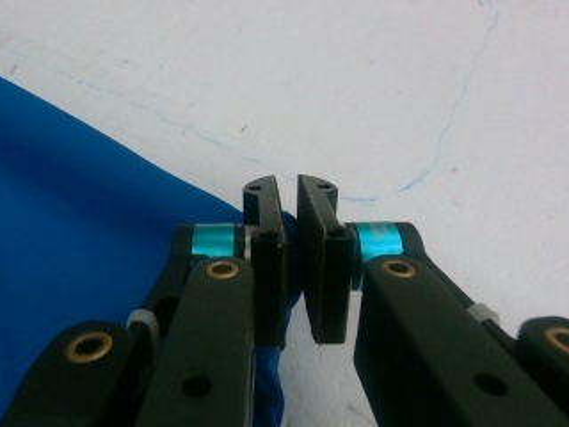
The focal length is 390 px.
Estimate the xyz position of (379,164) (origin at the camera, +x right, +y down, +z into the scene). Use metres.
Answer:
(0.038, -0.020, 0.160)

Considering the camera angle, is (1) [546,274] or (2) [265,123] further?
(2) [265,123]

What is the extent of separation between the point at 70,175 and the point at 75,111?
0.048 m

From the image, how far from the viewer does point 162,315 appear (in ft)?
0.226

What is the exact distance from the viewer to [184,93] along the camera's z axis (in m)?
0.176

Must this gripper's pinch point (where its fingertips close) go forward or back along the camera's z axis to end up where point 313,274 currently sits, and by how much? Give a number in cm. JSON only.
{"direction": "back", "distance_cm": 2.4}

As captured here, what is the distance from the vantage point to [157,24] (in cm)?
20.4

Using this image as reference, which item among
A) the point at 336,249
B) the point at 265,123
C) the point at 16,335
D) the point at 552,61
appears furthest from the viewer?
the point at 552,61

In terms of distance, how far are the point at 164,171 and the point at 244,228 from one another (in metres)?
0.066

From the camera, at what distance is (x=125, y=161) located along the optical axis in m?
0.139

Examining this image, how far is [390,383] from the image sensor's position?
0.064 meters

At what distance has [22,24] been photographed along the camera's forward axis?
0.201 m

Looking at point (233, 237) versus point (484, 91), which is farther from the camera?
point (484, 91)

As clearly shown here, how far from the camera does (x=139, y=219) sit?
12.8 centimetres

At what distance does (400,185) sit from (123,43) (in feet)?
0.511

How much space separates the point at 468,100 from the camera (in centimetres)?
18.2

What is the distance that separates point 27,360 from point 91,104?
0.117 metres

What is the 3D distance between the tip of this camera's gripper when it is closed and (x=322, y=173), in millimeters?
51

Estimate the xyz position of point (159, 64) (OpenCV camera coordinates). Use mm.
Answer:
(-62, -74, 186)

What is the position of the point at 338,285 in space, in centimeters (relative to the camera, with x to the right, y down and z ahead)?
(1.1, 1.5, 8.4)

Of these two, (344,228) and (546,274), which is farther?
(546,274)

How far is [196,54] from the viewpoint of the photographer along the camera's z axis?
19.2 centimetres

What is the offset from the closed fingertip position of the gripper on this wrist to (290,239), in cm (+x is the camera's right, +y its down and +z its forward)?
(0.3, 0.0, -0.9)

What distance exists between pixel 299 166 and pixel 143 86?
0.283 feet

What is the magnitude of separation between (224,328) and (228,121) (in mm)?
127

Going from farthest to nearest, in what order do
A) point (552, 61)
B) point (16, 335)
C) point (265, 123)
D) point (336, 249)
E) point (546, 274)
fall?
1. point (552, 61)
2. point (265, 123)
3. point (546, 274)
4. point (16, 335)
5. point (336, 249)

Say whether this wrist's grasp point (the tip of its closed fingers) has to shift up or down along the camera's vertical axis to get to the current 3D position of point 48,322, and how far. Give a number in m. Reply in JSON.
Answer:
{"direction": "down", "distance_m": 0.026}
